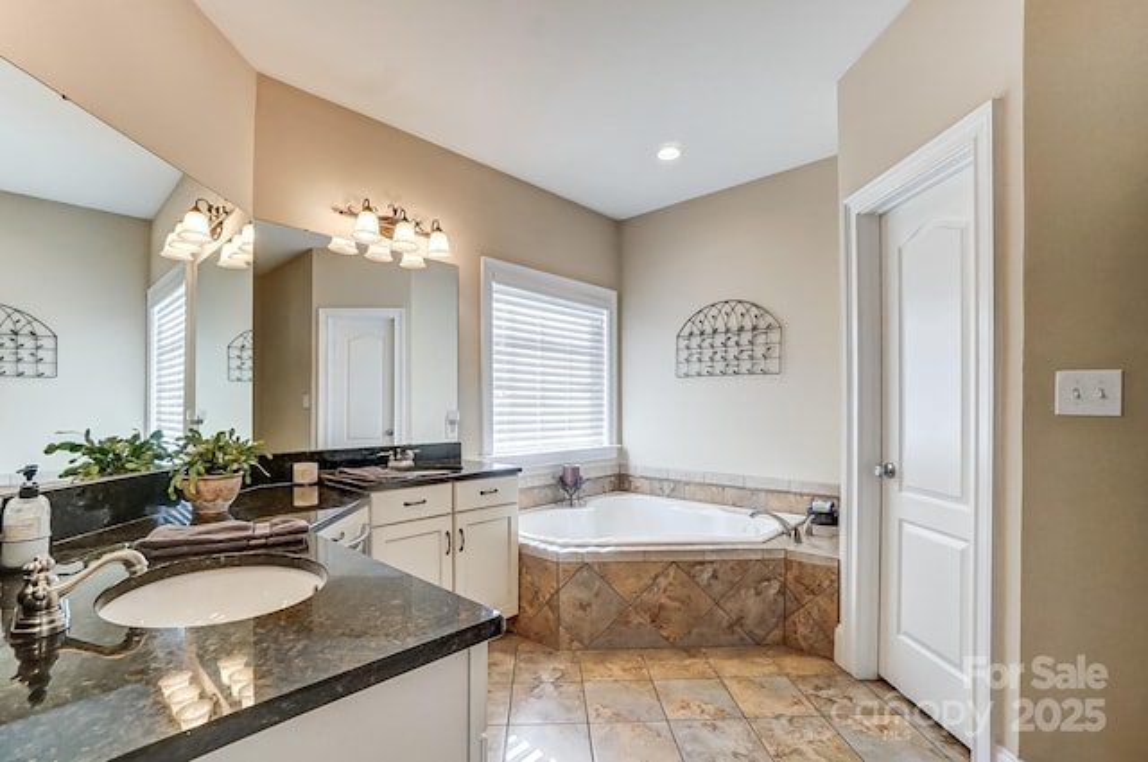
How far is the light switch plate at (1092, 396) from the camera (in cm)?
147.0
